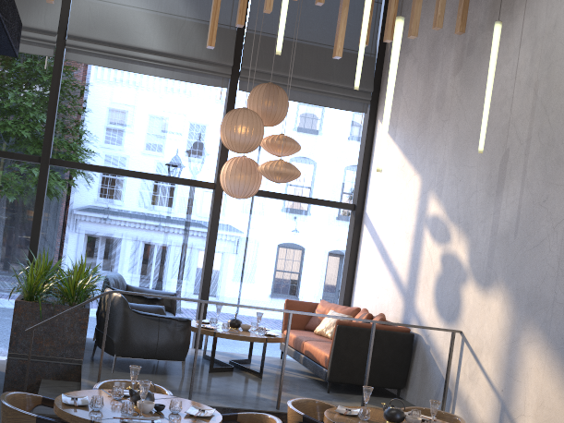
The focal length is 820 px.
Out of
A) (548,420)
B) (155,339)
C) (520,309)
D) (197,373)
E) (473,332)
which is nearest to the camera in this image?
(548,420)

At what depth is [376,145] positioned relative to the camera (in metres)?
10.3

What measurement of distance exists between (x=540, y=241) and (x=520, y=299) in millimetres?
500

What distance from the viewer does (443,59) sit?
341 inches

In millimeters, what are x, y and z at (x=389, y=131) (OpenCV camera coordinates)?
(1292, -959, 9941)

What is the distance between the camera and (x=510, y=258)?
6707 millimetres

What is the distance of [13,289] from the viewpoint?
304 inches

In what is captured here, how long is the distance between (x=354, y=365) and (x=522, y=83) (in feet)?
10.2

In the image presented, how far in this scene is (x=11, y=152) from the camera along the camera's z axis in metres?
9.48

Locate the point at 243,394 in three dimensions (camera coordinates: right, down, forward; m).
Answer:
(-0.35, 1.67, 7.39)

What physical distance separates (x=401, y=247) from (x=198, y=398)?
3.14 meters

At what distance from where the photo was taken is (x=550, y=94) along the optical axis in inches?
256

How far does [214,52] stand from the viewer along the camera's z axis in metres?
9.97

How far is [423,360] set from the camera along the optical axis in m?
8.02

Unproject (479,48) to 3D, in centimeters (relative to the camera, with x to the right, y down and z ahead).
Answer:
(187, -154, 786)

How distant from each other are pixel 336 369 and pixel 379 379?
0.47 m

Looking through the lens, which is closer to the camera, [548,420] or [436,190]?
[548,420]

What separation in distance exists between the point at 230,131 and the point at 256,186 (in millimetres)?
802

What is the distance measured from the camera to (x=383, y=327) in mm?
8137

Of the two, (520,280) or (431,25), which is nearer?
(520,280)

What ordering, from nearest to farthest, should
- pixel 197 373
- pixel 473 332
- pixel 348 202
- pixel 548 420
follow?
1. pixel 548 420
2. pixel 473 332
3. pixel 197 373
4. pixel 348 202

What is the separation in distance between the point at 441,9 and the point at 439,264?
94.7 inches

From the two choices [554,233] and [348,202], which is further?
[348,202]
